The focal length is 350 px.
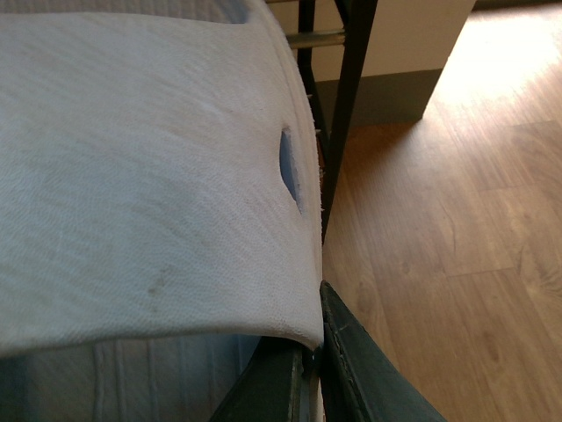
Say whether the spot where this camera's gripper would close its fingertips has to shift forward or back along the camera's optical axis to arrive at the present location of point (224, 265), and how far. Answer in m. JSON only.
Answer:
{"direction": "back", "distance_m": 0.040}

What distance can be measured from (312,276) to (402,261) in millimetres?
549

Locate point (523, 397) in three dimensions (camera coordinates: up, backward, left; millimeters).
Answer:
(-255, -483, -338)

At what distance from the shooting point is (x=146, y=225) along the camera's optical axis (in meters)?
0.058

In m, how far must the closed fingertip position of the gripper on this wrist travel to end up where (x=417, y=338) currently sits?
0.495

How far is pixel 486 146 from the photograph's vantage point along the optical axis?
720 mm

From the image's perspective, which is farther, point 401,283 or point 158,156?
point 401,283

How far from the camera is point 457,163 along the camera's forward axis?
699mm

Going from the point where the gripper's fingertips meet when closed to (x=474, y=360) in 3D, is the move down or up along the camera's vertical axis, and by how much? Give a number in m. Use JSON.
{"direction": "down", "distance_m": 0.190}

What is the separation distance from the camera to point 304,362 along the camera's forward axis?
0.244 ft

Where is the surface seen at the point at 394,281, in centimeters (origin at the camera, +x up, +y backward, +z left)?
(-10.9, -57.0, -18.5)

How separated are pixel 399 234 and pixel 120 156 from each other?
60.4cm

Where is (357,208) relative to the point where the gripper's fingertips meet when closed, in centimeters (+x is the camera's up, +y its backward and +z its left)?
(3.4, -54.0, -13.2)

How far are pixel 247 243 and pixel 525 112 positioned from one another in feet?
3.023

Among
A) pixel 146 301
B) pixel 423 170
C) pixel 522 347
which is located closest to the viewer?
pixel 146 301

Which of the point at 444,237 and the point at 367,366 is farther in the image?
the point at 444,237

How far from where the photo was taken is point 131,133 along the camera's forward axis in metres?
0.062

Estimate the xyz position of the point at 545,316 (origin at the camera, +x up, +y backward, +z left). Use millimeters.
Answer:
(-157, -538, -411)

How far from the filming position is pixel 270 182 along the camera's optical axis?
2.83 inches

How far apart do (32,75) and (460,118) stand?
841 mm

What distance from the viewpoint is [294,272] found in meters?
0.073

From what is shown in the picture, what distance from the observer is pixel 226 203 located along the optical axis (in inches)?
2.46

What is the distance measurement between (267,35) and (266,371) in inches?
3.14

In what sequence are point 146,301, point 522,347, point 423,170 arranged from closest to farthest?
point 146,301 < point 522,347 < point 423,170

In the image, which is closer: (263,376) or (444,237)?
(263,376)

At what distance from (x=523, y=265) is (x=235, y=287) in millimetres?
673

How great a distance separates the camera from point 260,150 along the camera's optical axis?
0.073m
